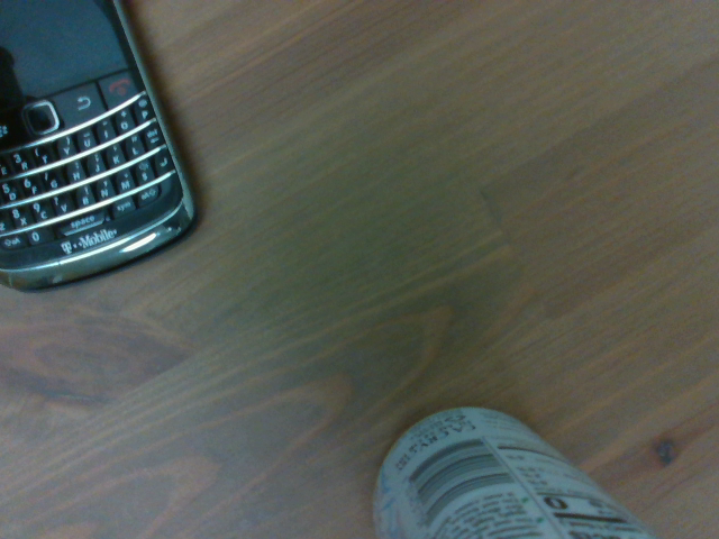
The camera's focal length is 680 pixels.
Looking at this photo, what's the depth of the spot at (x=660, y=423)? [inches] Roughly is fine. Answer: It's 8 inches away.
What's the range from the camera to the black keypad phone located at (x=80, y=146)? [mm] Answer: That's 187 millimetres.
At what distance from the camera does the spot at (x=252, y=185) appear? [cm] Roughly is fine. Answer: 20 centimetres.
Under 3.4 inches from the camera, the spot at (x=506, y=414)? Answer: no
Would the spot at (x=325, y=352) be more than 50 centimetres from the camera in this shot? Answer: no
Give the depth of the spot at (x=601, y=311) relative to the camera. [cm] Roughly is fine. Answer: About 21 centimetres.
